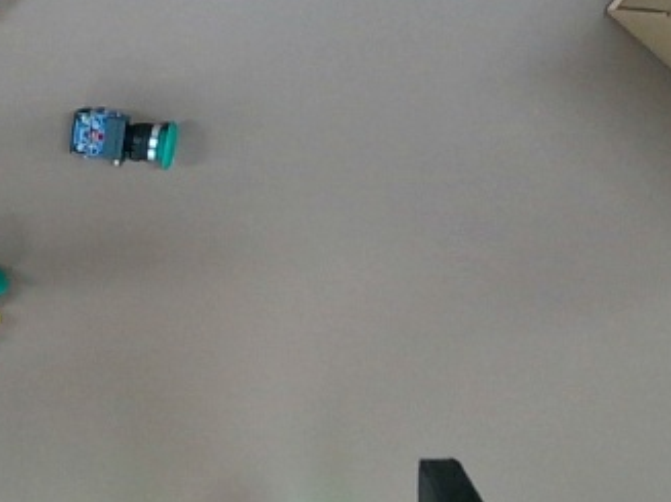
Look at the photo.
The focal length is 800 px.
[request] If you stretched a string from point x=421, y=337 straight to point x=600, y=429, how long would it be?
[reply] About 197 mm, straight-line.
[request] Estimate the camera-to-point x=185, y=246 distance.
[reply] Approximately 656 mm.
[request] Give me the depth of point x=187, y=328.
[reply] Looks like 682 mm.
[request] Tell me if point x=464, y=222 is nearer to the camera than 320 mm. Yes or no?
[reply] no
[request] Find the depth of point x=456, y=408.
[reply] That's 747 mm.
